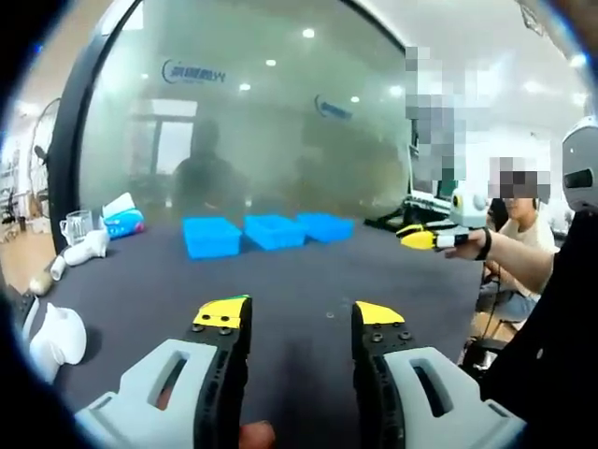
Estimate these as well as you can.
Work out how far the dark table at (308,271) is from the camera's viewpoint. 372 mm.
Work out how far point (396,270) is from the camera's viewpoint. 395 mm.
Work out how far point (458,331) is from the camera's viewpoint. 180 mm.
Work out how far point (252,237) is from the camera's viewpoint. 505 mm.
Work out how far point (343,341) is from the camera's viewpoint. 192 mm.
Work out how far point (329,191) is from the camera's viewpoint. 906 mm.
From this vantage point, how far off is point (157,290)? 225 mm.
